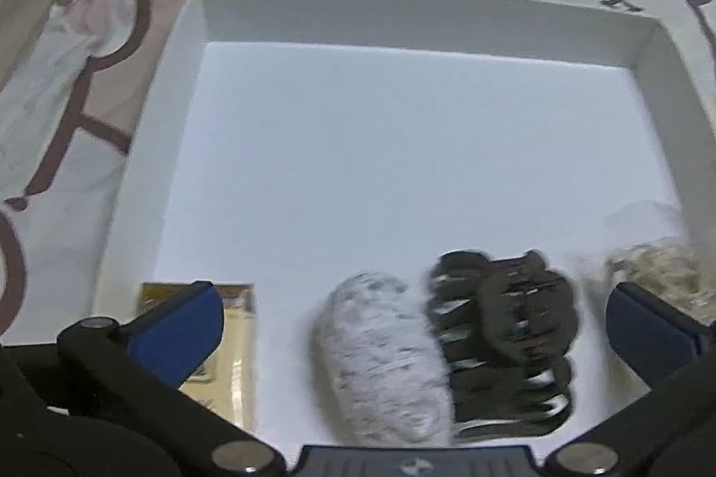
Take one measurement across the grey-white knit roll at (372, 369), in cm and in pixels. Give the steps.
Real size ~ 4.9 cm
Opposite edges: (328, 383), (440, 348)
Apparent size = sqrt((440 - 328)**2 + (383 - 348)**2) = 117 px
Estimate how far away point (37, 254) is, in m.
0.252
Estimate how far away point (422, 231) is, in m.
0.307
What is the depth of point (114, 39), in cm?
34.5
